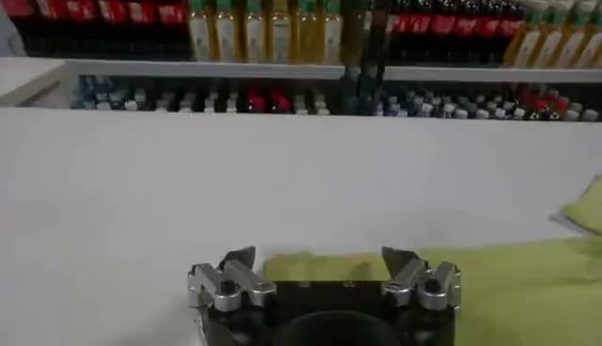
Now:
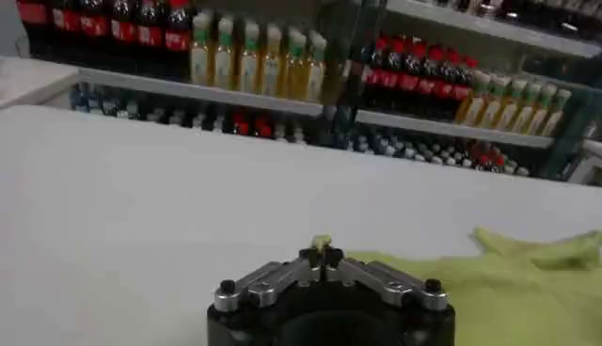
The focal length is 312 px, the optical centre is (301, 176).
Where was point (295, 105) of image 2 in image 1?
[313, 70]
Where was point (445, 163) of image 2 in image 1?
[492, 115]
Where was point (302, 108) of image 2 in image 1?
[321, 72]
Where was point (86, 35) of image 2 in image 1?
[75, 21]
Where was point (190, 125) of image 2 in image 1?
[202, 107]
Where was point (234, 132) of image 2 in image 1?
[249, 108]
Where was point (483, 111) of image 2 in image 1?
[539, 46]
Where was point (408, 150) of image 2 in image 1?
[448, 106]
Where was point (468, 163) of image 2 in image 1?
[521, 112]
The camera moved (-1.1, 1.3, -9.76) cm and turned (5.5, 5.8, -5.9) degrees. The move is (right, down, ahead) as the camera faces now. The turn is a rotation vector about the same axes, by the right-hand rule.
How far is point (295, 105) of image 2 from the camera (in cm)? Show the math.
Match in image 1: (313, 70)
Lens distortion: small
Without the rotation = (313, 70) rotated by (-5.5, -5.8, 5.9) degrees = (291, 103)
Parallax in x = 291 − 295 = -4 px, too small to triangulate
Depth ≈ 101.4 cm
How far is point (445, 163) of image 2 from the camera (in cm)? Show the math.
Match in image 1: (492, 115)
Lens distortion: small
Without the rotation = (492, 115) rotated by (-5.5, -5.8, 5.9) degrees = (453, 165)
Parallax in x = 453 − 445 = 8 px, too small to triangulate
Depth ≈ 126.0 cm
